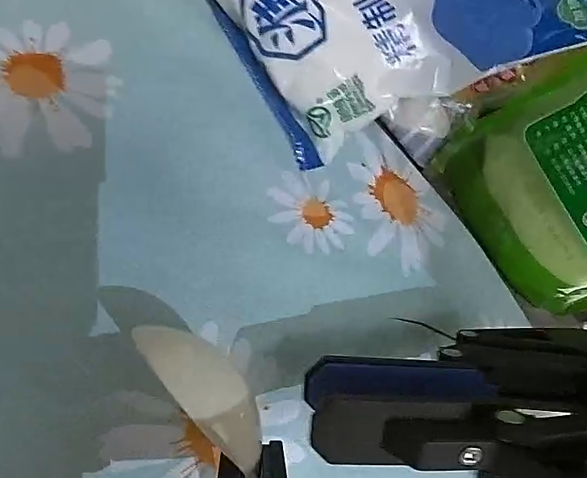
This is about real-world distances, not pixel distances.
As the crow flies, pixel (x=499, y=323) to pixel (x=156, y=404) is 189 mm.
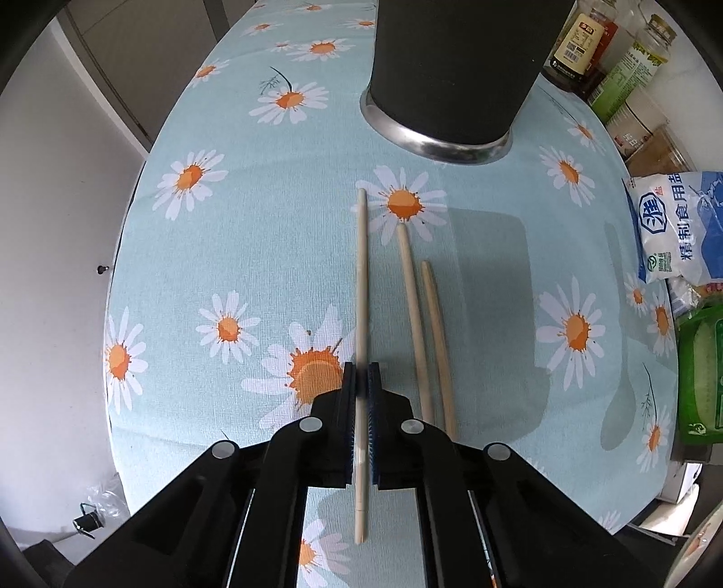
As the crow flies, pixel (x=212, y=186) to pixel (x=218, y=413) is 139 mm.
